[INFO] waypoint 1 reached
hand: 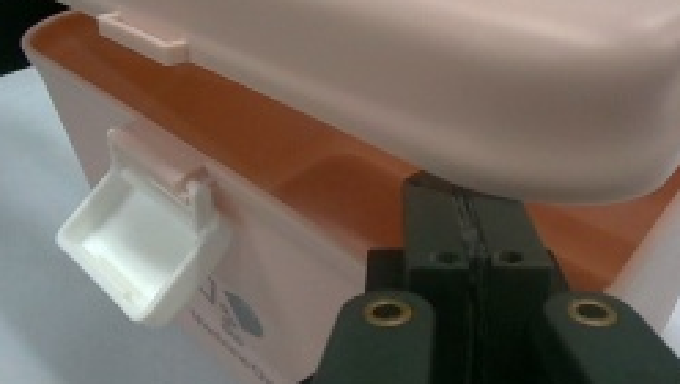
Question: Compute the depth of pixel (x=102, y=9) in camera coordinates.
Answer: approximately 15.1 centimetres

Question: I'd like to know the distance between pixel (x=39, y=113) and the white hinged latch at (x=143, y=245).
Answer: approximately 32.9 centimetres

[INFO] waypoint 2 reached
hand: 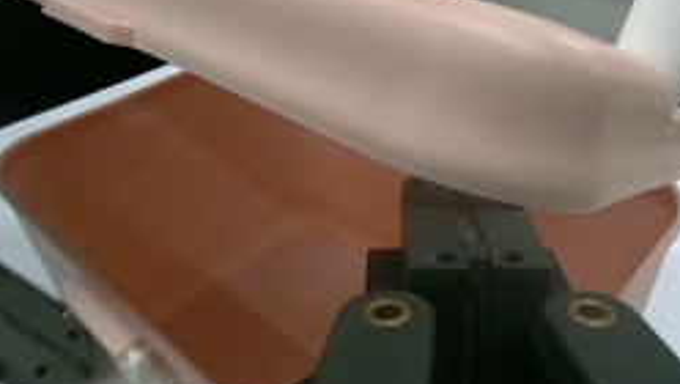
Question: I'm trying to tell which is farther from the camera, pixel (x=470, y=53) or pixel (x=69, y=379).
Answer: pixel (x=69, y=379)

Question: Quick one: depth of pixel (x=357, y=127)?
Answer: approximately 8.5 centimetres

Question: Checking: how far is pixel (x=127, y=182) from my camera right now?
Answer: approximately 28.6 centimetres

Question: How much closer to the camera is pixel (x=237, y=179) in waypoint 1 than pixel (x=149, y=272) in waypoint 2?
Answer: 18.8 centimetres

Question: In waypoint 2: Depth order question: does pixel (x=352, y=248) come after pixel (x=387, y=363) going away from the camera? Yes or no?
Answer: yes

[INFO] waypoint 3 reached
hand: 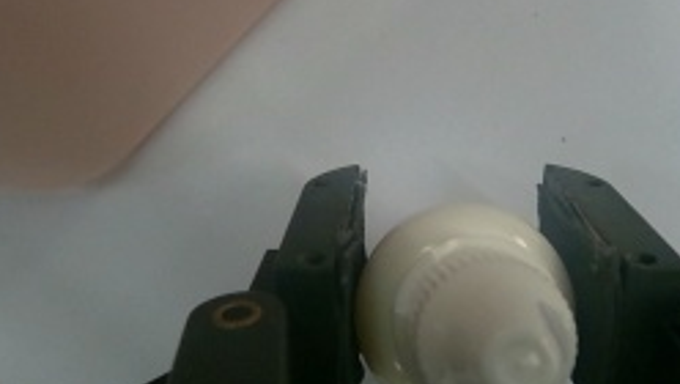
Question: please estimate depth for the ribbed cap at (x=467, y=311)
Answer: approximately 7.2 centimetres

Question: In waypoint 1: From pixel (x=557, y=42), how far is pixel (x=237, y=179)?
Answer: approximately 7.8 centimetres

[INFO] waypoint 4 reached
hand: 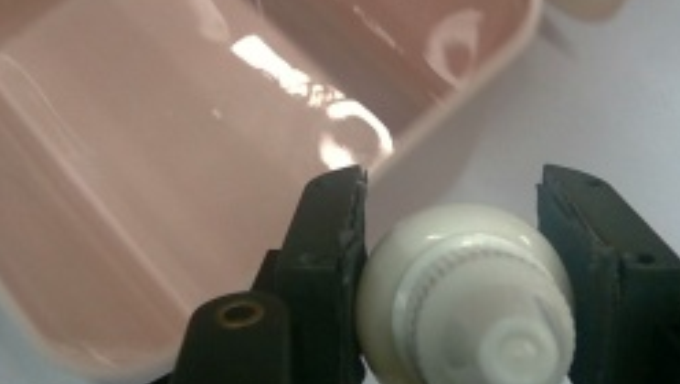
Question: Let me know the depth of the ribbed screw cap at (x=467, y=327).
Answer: approximately 7.1 centimetres

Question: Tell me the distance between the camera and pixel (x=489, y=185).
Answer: approximately 27.3 centimetres

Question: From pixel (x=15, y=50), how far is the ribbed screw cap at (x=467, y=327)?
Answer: approximately 30.9 centimetres

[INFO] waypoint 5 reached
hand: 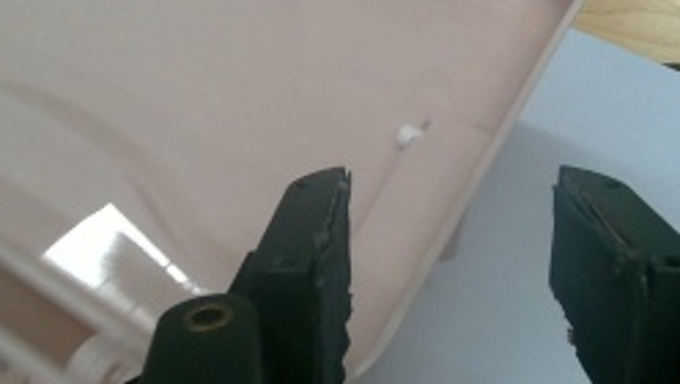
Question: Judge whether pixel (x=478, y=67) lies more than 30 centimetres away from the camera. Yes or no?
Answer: no

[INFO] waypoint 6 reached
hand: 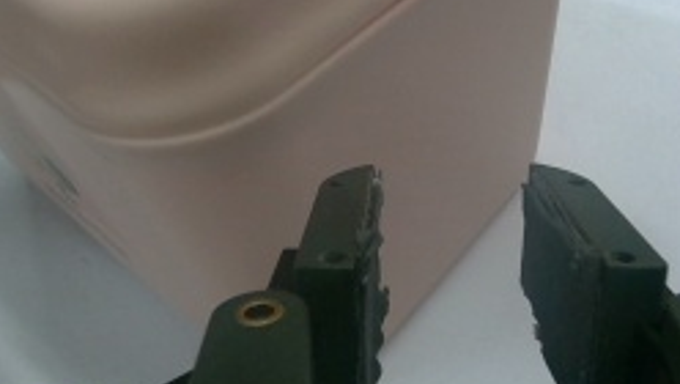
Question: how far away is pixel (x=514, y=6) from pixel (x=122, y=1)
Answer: approximately 11.3 centimetres

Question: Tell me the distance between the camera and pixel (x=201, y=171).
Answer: approximately 11.5 centimetres

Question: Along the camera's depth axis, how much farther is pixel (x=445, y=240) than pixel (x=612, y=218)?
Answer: approximately 12.5 centimetres

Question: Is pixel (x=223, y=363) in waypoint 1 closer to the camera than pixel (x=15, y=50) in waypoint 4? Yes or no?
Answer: yes

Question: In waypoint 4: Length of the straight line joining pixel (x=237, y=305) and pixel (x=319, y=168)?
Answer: approximately 21.0 centimetres

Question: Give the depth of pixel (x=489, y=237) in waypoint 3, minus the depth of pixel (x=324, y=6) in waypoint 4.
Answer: -22.0 centimetres

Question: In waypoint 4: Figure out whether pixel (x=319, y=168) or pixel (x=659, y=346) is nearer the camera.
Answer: pixel (x=659, y=346)

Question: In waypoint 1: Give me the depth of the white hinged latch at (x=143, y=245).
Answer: approximately 16.2 centimetres

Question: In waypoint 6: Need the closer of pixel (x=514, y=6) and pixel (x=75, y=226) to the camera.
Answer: pixel (x=514, y=6)

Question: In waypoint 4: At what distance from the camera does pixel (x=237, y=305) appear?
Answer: approximately 7.3 centimetres

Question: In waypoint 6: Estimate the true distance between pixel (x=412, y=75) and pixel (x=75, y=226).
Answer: approximately 19.1 centimetres

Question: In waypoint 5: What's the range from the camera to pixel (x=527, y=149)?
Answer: approximately 24.9 centimetres

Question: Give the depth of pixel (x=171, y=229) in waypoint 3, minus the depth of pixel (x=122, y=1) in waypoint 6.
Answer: 4.5 centimetres

